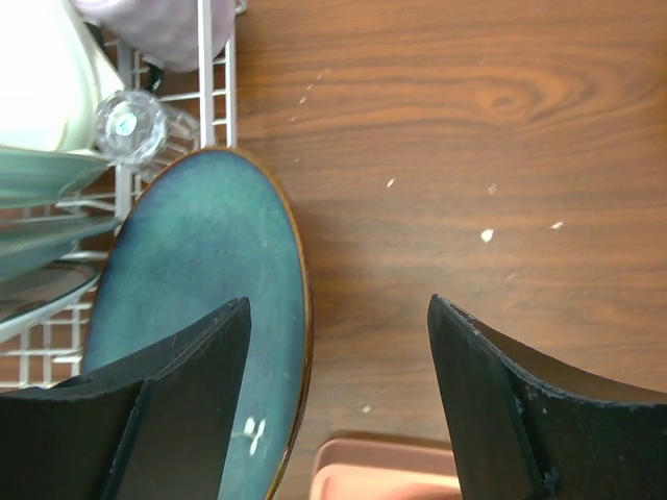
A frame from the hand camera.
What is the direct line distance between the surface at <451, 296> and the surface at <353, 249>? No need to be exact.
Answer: ~9 cm
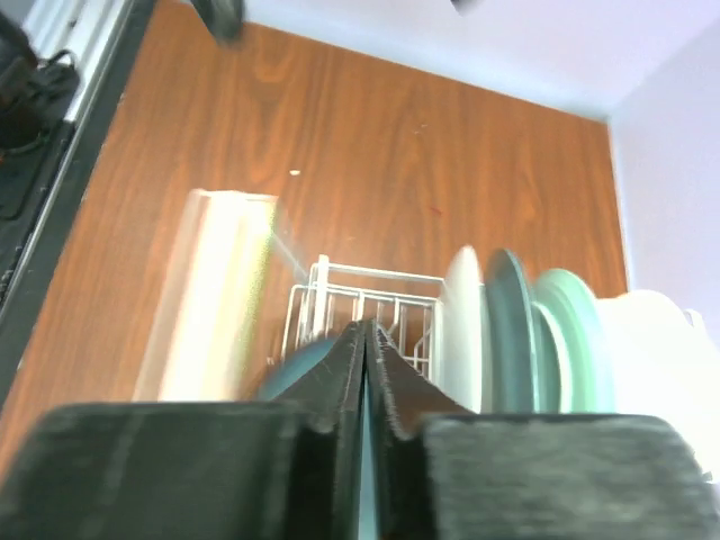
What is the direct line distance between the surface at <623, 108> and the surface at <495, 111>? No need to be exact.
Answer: ~22 cm
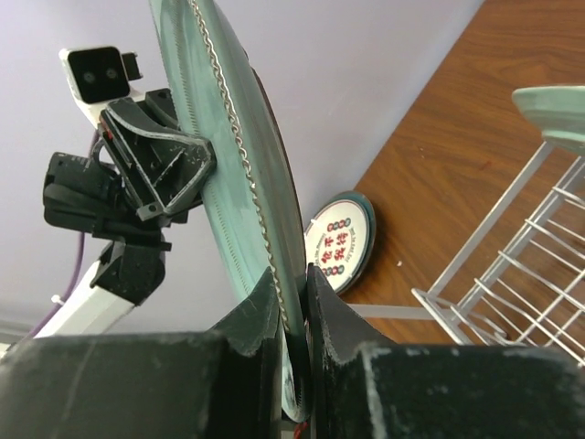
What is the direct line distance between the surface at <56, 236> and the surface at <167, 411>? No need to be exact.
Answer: ~77 cm
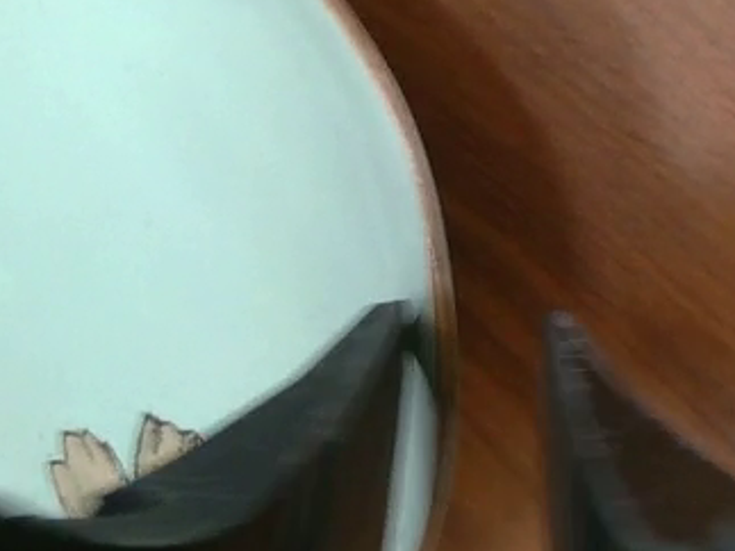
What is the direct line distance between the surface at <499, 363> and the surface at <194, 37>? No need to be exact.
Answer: ~10 cm
